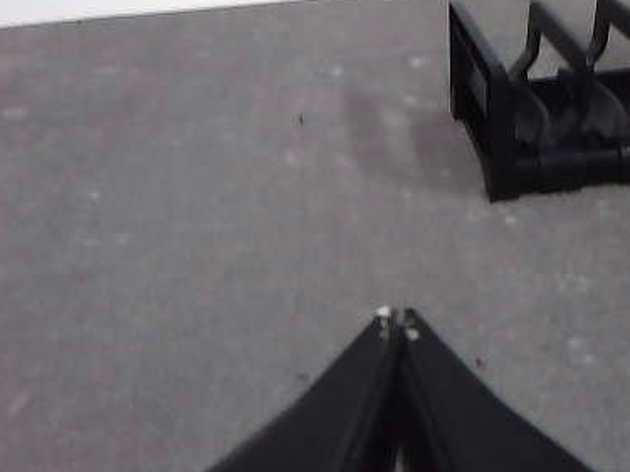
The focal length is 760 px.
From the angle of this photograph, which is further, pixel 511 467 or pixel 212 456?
pixel 212 456

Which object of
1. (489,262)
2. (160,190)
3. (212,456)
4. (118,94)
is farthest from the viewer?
(118,94)

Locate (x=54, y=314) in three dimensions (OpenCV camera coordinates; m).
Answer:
(-0.120, 0.036, 0.376)

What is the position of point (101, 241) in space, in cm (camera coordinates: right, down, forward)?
(-11.3, 0.2, 42.4)

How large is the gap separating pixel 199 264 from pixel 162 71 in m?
0.281

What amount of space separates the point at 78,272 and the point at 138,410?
4.34 inches

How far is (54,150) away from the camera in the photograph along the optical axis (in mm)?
522

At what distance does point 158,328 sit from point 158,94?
27.2 cm

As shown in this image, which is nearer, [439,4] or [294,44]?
[294,44]

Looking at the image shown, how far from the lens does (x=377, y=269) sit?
373 mm

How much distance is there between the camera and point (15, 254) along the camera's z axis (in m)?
0.423

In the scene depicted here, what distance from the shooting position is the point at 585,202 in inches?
15.72

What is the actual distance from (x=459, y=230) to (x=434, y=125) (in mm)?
124

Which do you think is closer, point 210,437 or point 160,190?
point 210,437

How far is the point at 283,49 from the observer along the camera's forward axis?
638 mm

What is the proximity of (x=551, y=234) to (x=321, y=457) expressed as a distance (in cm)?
31.8

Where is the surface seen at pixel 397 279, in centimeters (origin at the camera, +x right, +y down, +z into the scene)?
(3.9, 2.1, 36.5)

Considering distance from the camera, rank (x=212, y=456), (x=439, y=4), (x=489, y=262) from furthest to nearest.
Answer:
(x=439, y=4) → (x=489, y=262) → (x=212, y=456)

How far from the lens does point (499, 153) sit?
0.396m

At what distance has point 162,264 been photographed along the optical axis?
399 mm

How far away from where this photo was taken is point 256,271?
1.260 feet

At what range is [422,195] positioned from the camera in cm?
42.4

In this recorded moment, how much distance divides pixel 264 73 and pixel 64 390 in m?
0.332
